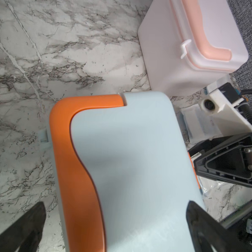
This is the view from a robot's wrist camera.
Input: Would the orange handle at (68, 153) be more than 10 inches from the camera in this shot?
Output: no
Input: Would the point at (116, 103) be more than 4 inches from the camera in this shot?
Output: yes
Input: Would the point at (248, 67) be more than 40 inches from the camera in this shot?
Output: no
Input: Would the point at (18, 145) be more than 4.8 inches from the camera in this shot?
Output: yes
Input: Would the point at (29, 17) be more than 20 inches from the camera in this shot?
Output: no
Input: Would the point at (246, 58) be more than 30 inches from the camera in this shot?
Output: no
